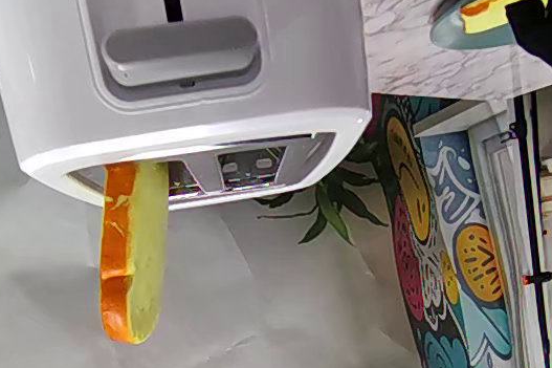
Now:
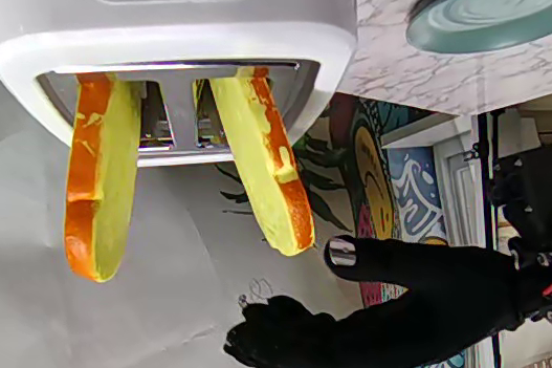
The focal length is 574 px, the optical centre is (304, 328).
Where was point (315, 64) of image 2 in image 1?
[331, 134]
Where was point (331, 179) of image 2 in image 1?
[364, 175]
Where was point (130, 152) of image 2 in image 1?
[159, 212]
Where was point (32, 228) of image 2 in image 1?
[75, 250]
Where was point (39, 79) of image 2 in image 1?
[69, 174]
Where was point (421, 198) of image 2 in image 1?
[458, 185]
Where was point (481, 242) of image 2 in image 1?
[523, 224]
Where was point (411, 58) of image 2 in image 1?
[437, 55]
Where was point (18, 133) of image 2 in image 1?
hidden
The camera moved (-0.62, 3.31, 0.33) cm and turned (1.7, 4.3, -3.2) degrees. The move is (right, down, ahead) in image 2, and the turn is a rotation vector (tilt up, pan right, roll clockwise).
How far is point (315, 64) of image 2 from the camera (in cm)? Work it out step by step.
Same point in image 1: (331, 134)
Lens distortion: small
Corrected for the turn = (331, 134) rotated by (-1.7, -4.3, 3.2) degrees = (298, 154)
Shift in y = 154 - 64 = 90 px
Pixels from centre = 154 - 328 = -174 px
Depth = (focal length * move down - pixels from centre * move ahead) / shift = (574 * 3.31 - (-174) * 0.33) / 90 = (1899.94 - (-57.42)) / 90 = 1957.36 / 90 = 21.7 cm
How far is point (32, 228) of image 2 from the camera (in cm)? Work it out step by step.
Same point in image 1: (75, 250)
Lens distortion: small
Corrected for the turn = (75, 250) rotated by (-1.7, -4.3, 3.2) degrees = (29, 251)
Shift in y = 251 - 228 = 23 px
Pixels from centre = 251 - 328 = -77 px
Depth = (focal length * move down - pixels from centre * move ahead) / shift = (574 * 3.31 - (-77) * 0.33) / 23 = (1899.94 - (-25.41)) / 23 = 1925.35 / 23 = 83.7 cm
